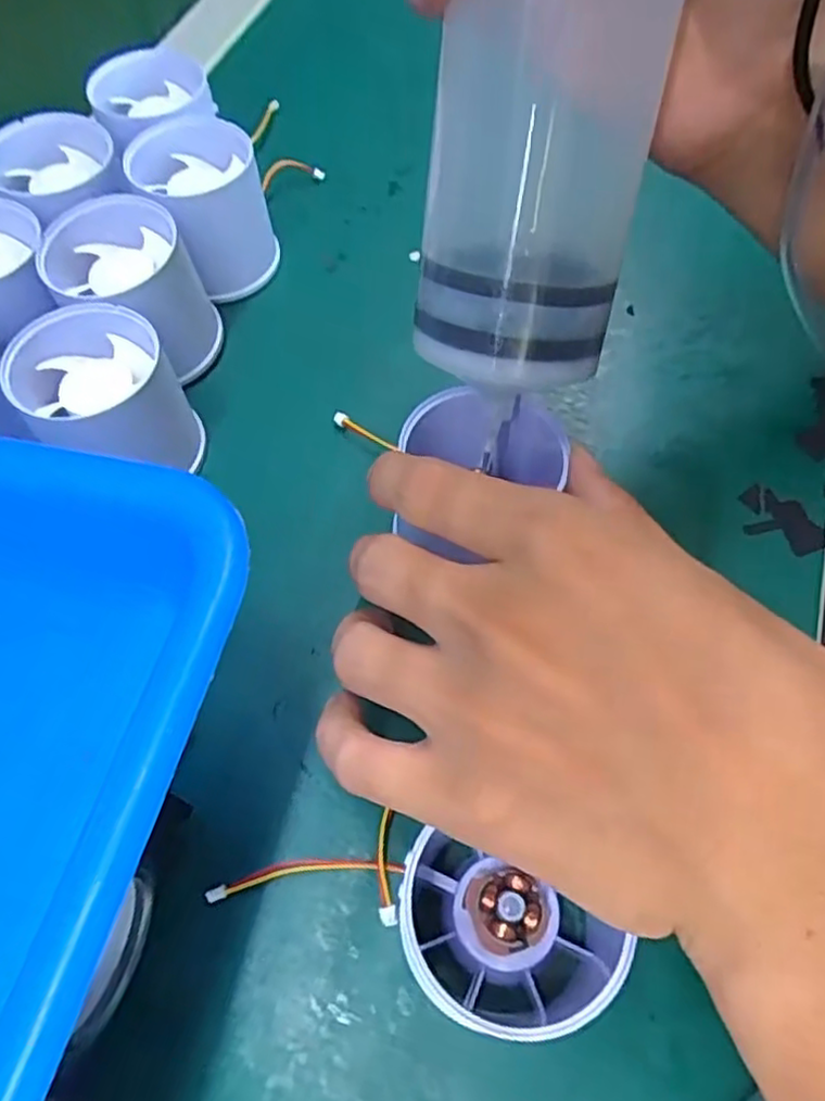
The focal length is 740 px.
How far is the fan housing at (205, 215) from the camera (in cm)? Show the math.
Endpoints: (154, 125), (267, 284)
Real size ≈ 8.3 cm
Size in the image = √((267 - 154)² + (284 - 125)²) = 195 px
Distance = focal length × real size / size in the image = 740 × 8.3 / 195 = 31.5 cm
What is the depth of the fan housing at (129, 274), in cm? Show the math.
Endpoints: (47, 229), (223, 343)
Real size ≈ 8.1 cm
Size in the image = √((223 - 47)² + (343 - 229)²) = 210 px
Distance = focal length × real size / size in the image = 740 × 8.1 / 210 = 28.5 cm
